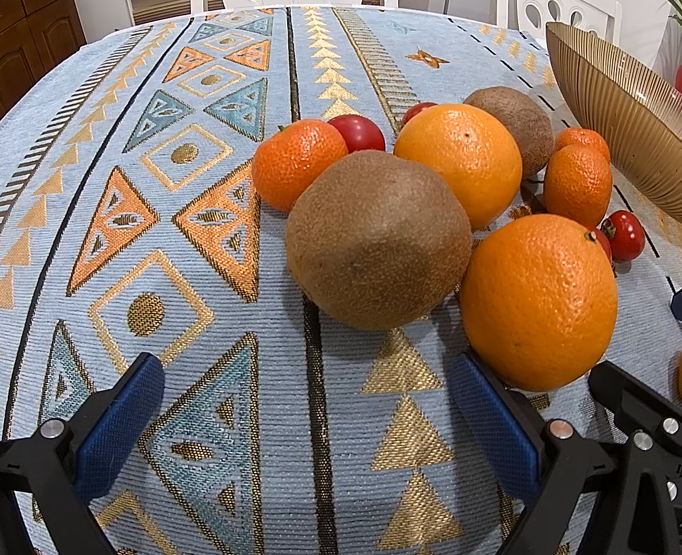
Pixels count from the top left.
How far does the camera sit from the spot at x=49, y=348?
4.2 inches.

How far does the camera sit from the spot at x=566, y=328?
3.1 inches.

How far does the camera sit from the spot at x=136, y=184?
6.3 inches.

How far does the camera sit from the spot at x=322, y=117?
7.9 inches.

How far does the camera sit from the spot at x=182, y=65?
9.7 inches.

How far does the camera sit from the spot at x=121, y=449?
2.8 inches.

